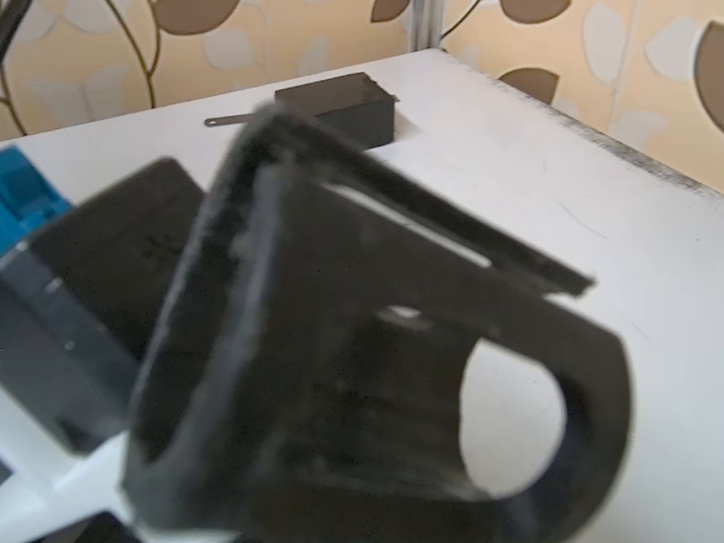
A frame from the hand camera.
### What depth would a depth sensor at the camera report for the surface at (x=573, y=89)? Use a full sentence.
The camera depth at the surface at (x=573, y=89) is 550 millimeters.

### Distance from the surface at (x=492, y=158) to the surface at (x=633, y=75)? Use a full sentence.
The distance from the surface at (x=633, y=75) to the surface at (x=492, y=158) is 165 millimeters.

### Can you estimate how far the surface at (x=131, y=110) is from the surface at (x=652, y=164)? Use a full sentence.
A straight line from the surface at (x=652, y=164) to the surface at (x=131, y=110) would be 588 millimeters long.

### From this vantage point, how far off is the surface at (x=633, y=75)? Use a full sentence.
From the viewpoint of this photo, the surface at (x=633, y=75) is 487 millimeters away.

### How much distance separates the camera from the surface at (x=492, y=158)? Use a full sentence.
In camera coordinates, the surface at (x=492, y=158) has a depth of 484 millimeters.

